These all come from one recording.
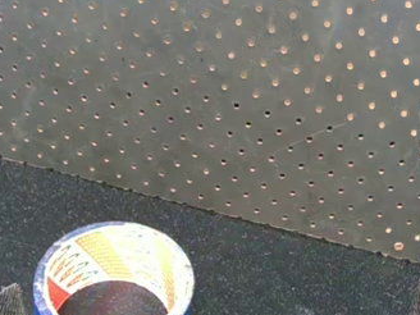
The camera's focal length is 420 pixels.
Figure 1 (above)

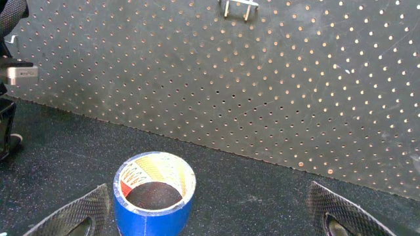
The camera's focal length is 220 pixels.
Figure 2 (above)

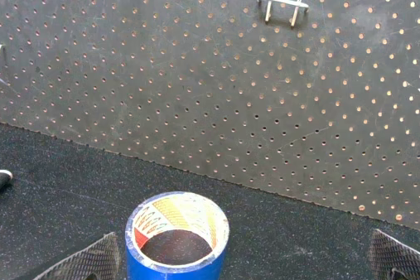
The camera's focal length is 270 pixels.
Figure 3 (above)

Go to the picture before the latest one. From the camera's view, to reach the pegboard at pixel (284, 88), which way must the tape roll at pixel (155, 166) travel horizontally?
right
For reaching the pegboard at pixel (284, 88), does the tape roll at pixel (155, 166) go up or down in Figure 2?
up
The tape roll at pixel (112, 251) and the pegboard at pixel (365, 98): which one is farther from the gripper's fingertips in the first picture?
the pegboard
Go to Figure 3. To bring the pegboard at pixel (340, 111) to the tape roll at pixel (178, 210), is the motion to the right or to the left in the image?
left
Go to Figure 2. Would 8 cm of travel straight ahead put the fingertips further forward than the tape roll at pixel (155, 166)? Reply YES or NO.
NO
